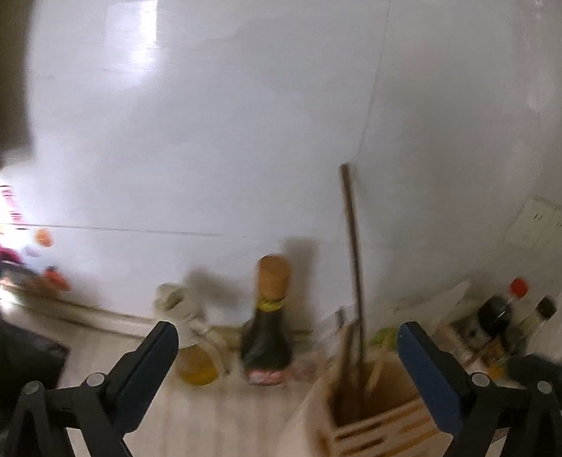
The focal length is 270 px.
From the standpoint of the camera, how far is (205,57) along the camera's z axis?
0.565 feet

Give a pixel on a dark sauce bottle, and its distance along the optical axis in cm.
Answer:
[266, 323], 27.7 cm

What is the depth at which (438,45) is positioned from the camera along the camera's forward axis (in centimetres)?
15.5

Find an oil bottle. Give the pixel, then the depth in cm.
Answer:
(193, 340), 27.6 cm

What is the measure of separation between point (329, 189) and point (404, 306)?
22.8 cm

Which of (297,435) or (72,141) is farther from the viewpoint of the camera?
(72,141)

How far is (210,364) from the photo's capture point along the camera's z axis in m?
0.33

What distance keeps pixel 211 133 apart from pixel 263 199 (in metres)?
0.08

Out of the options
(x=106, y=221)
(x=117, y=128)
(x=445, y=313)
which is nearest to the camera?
(x=117, y=128)

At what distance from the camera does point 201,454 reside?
26.0cm

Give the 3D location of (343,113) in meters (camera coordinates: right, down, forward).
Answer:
(0.051, -0.096, 0.202)

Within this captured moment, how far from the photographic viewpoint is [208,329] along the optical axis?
0.27 m

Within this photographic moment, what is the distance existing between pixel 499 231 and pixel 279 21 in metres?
0.36

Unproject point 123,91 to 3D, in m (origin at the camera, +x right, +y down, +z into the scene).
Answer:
(-0.138, -0.123, 0.181)

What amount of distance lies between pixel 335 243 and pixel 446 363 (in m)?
0.22

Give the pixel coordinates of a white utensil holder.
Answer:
[370,427]

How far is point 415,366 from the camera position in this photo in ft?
0.27

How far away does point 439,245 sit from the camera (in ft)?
0.95

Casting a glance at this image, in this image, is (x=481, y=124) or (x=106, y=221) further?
(x=106, y=221)

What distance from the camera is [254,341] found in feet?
0.98
